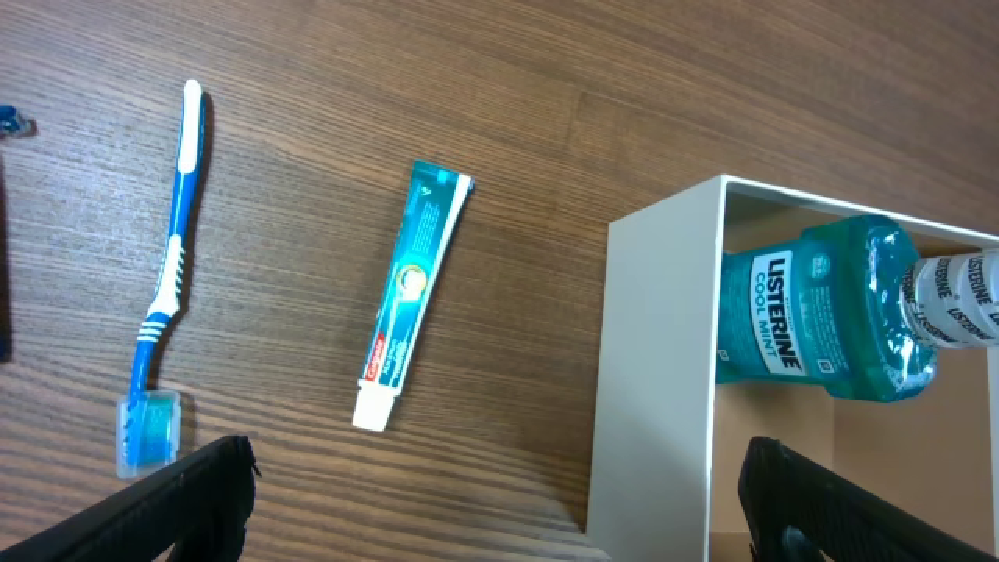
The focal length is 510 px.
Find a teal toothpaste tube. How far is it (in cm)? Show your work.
Pixel: (439, 186)
Edge pixels: (378, 429), (445, 169)
Size in pixels = sqrt((445 - 378)**2 + (429 - 169)**2) = 268 px
True size ~ 14.1 cm
Depth = focal length * true size / size in pixels = 510 * 14.1 / 268 = 26.8 cm
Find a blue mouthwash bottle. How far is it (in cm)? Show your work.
Pixel: (814, 320)
Edge pixels: (825, 386), (831, 224)
Size in pixels = sqrt((831 - 825)**2 + (386 - 224)**2) = 162 px
True size ~ 6.9 cm
Depth = focal length * true size / size in pixels = 510 * 6.9 / 162 = 21.7 cm
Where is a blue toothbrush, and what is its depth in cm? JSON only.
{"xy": [150, 406], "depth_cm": 22.4}
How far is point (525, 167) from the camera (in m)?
0.302
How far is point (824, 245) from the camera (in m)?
0.207
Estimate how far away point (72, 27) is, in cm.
24.3
